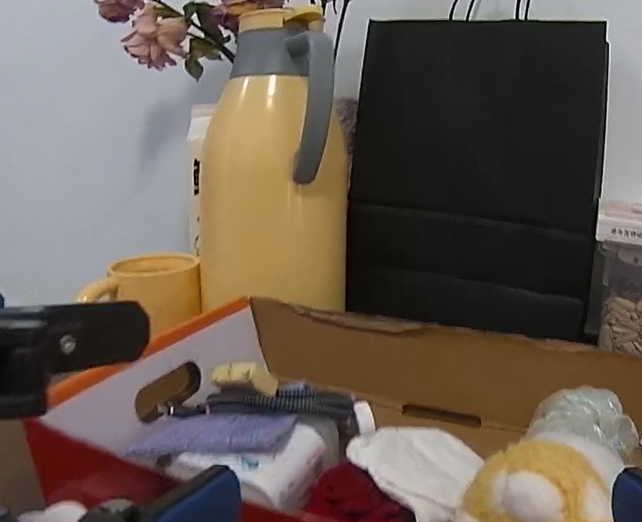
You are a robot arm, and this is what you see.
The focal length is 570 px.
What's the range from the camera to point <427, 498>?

24.4 cm

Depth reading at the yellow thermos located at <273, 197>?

48.6 cm

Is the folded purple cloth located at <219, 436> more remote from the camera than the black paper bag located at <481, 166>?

No

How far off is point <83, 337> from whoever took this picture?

15.0 cm

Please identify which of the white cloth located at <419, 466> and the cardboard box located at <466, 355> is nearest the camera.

The white cloth

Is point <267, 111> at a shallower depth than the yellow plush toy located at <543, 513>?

No

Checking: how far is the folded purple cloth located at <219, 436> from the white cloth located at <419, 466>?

10.4 cm

